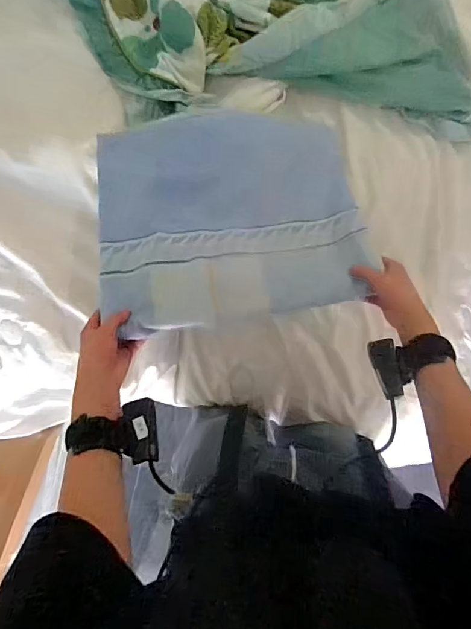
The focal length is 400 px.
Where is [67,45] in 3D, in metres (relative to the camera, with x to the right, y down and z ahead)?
(-0.262, -0.423, 0.598)

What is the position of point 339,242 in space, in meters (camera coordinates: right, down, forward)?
(0.152, -0.106, 0.561)

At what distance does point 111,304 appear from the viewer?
1.782ft

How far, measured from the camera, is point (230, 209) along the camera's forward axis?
599mm

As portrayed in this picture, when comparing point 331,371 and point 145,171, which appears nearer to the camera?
point 145,171

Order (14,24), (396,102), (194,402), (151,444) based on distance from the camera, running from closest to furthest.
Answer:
1. (151,444)
2. (14,24)
3. (396,102)
4. (194,402)

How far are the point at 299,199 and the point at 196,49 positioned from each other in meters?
0.295

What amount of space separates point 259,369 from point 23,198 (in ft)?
1.544

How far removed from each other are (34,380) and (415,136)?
0.879 m

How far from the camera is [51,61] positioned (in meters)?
0.596

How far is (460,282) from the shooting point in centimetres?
66.7

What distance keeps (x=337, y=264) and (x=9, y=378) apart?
0.687 meters

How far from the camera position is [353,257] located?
555 millimetres

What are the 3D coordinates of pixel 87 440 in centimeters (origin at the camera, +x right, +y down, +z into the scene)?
(-15.3, 12.9, 44.8)

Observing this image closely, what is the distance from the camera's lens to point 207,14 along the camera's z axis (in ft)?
1.892

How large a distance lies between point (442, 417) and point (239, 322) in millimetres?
362

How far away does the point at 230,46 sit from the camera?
1.999 ft

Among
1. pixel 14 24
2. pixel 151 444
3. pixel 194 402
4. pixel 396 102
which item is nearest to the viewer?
pixel 151 444

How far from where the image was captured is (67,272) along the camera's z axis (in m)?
0.675

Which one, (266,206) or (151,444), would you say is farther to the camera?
(266,206)

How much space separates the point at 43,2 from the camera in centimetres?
56.5

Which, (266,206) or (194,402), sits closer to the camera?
(266,206)

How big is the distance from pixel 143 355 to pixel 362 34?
2.112 ft
